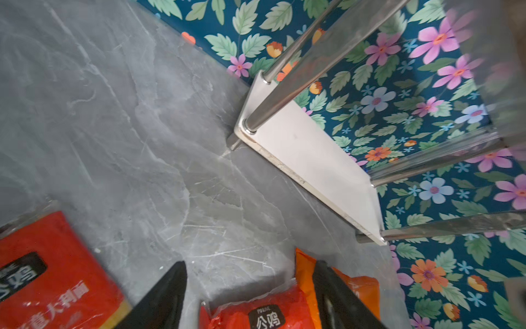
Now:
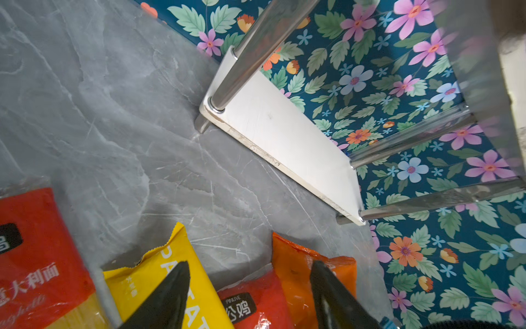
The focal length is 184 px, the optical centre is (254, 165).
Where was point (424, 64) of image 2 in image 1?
[449, 87]
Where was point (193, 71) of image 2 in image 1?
[225, 92]
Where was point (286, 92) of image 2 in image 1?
[308, 110]
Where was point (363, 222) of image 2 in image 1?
[385, 242]
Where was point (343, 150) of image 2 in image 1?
[362, 166]
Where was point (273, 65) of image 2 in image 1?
hidden
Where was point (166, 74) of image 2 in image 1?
[203, 96]
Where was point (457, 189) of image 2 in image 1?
[487, 215]
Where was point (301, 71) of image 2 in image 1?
[323, 91]
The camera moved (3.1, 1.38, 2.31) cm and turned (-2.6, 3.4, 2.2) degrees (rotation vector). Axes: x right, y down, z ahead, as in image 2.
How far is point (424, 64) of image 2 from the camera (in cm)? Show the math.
Match in image 1: (449, 87)
Lens distortion: small, but non-square pixels can throw off triangulation
Depth by eye ≈ 49.5 cm
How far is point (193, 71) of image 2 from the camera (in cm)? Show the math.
Match in image 1: (225, 92)
Lens distortion: small, but non-square pixels can throw off triangulation
Depth by eye ≈ 38.6 cm
